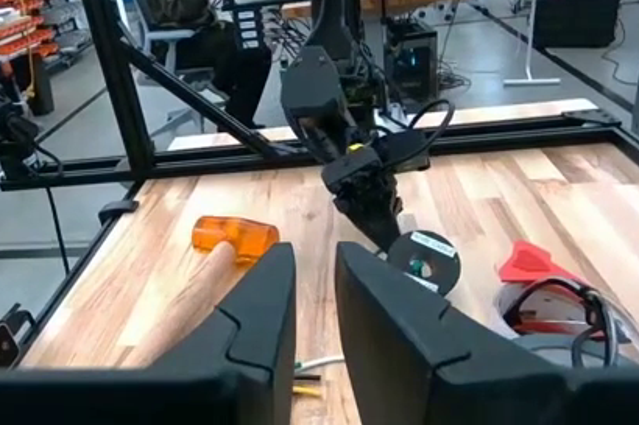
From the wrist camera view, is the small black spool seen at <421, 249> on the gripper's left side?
No.
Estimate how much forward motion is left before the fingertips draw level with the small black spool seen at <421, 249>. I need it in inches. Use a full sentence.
Moving straight along its axis, the tool tip reaches the level of the small black spool seen at <421, 249> after 13.4 inches.
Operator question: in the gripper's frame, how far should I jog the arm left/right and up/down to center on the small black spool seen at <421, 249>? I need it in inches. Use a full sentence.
To line the gripper up with the small black spool seen at <421, 249> in its own frame, it should move 5.7 inches right and 7.0 inches down.
